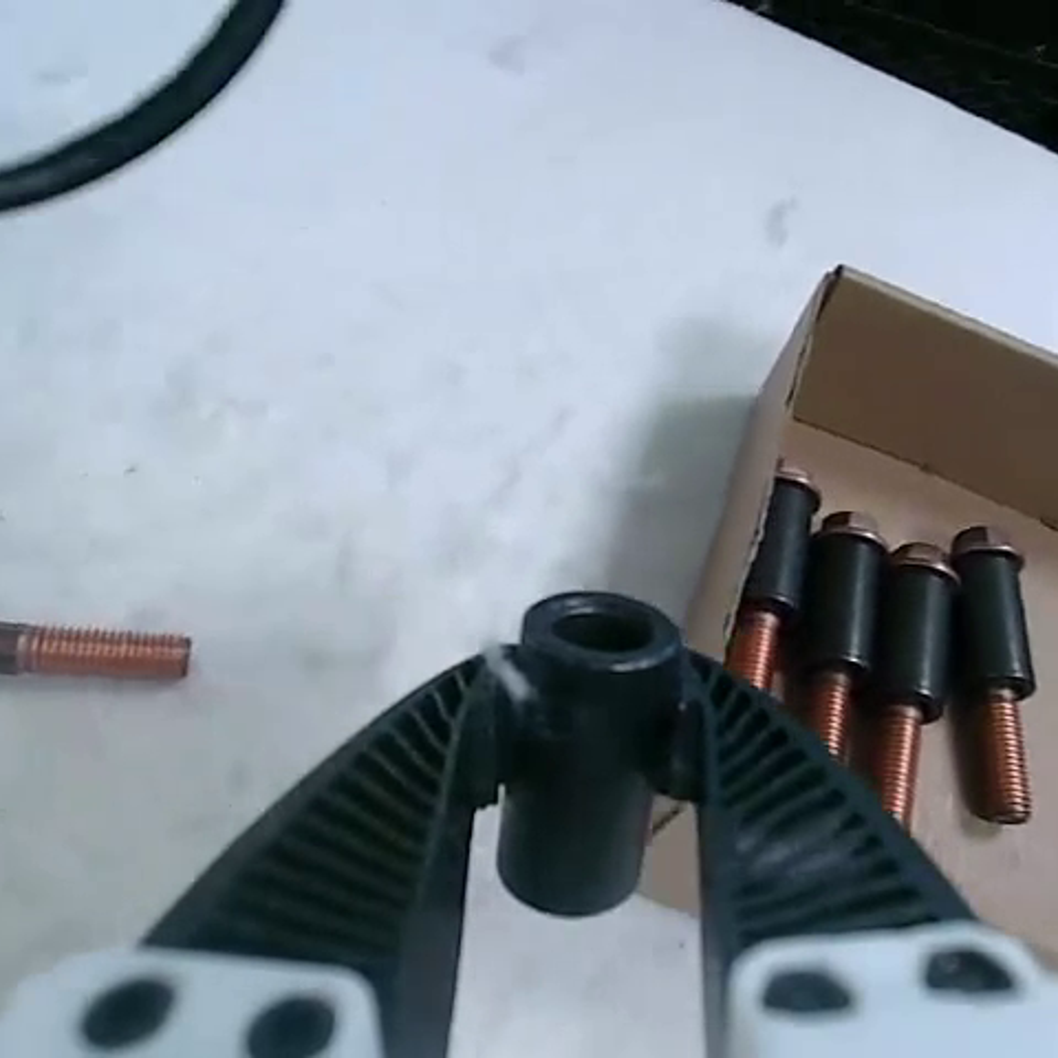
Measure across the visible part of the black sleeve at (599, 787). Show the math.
Actual span ≈ 4.3 cm
Endpoints: (593, 593), (603, 910)
Span in the image = √((603 − 593)² + (910 − 593)²) = 317 px
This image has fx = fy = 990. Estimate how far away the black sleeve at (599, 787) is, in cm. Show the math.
Depth = focal length × actual span ÷ span in the image = 990 × 4.3 ÷ 317 = 13.4 cm
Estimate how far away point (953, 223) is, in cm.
35.6
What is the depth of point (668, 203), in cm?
32.2
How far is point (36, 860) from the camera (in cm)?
17.6
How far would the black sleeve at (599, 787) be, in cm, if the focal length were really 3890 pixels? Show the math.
Depth = focal length × actual span ÷ span in the image = 3890 × 4.3 ÷ 317 = 52.8 cm
